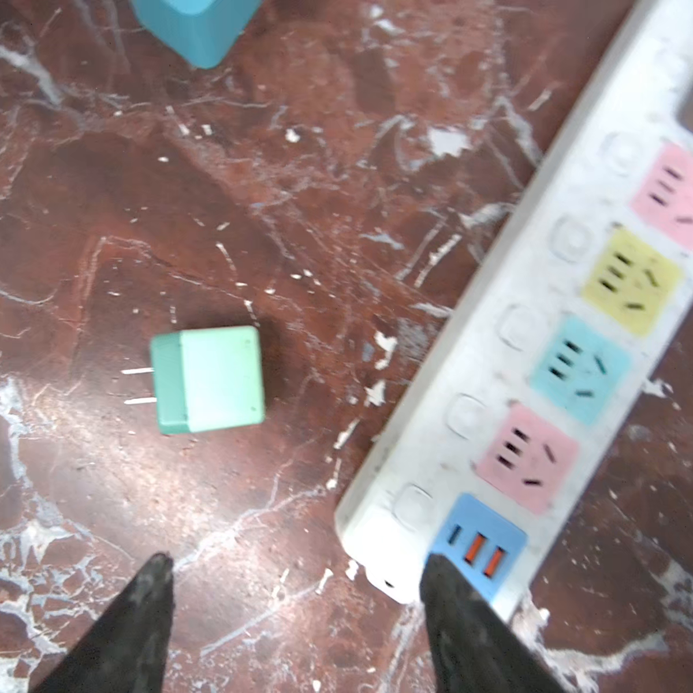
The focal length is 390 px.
### Suppose a robot must pull the green plug, not push it, so it ends up further off-centre in the image. Which side of the green plug should the gripper hold, left or right? Format: JSON
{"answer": "left"}

### If you extend the line from the white power strip through the green plug beyond the green plug, does it keep heading right or left horizontally? Format: JSON
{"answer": "left"}

